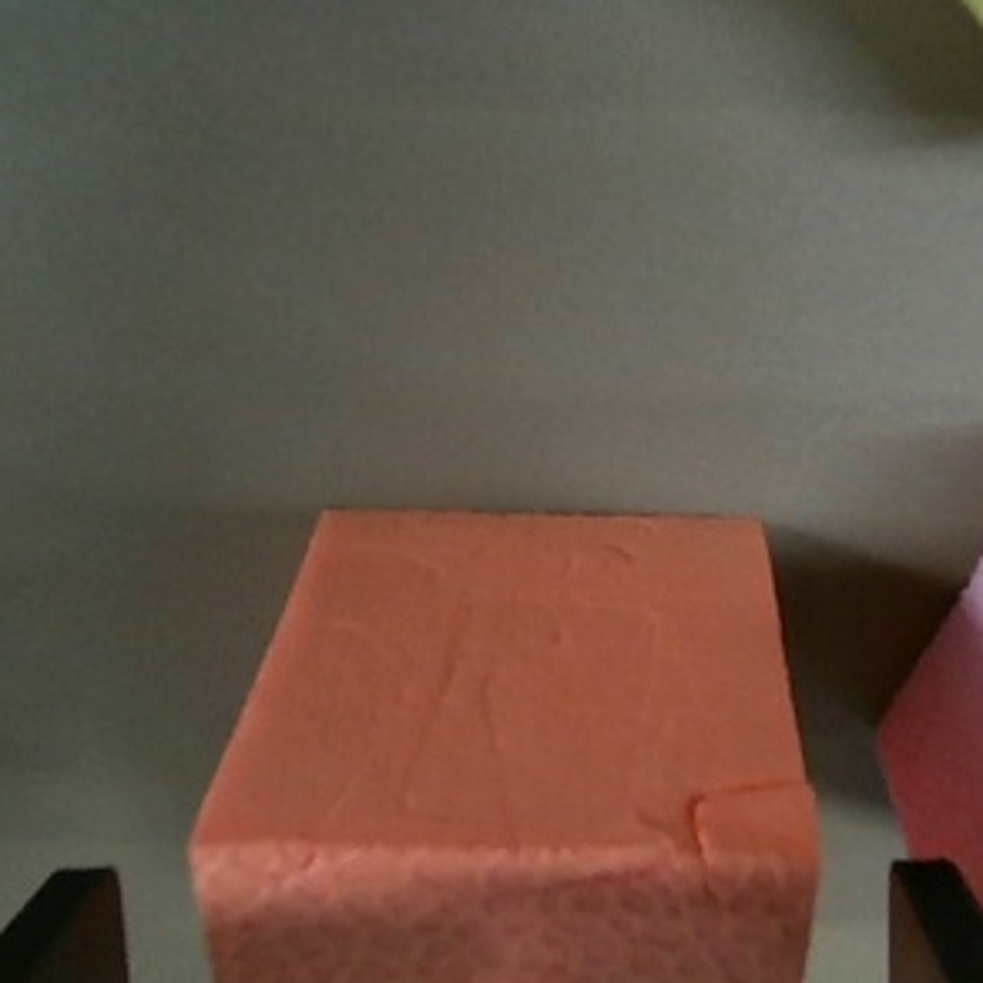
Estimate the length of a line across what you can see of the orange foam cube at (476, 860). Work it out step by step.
Physical size ~ 5.8 cm
Edges: (192, 860), (820, 860)
Size in pixels = 820 - 192 = 628 px
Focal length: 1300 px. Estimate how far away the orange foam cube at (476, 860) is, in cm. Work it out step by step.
Depth = focal length * physical size / size in pixels = 1300 * 5.8 / 628 = 12.0 cm
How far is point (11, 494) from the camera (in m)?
0.172
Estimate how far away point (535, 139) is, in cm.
15.0
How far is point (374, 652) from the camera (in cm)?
14.8
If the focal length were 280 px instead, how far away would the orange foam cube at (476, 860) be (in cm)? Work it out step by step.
Depth = focal length * physical size / size in pixels = 280 * 5.8 / 628 = 2.6 cm
